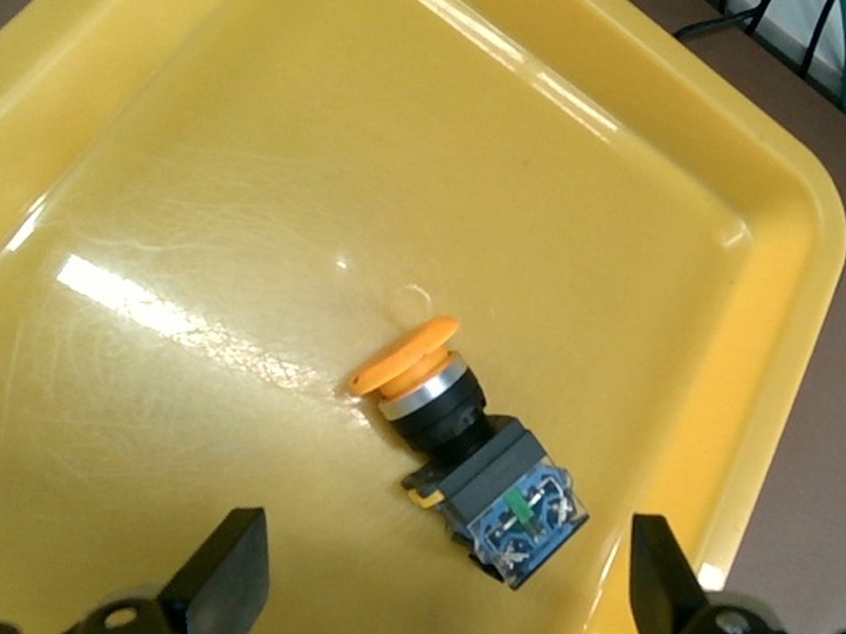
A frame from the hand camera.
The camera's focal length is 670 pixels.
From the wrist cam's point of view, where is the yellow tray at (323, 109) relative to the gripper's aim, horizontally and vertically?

left: 4.9 cm, up: 11.3 cm

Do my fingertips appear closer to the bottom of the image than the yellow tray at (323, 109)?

yes

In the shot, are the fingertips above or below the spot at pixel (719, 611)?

above

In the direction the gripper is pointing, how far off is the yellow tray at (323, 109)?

8.0 cm

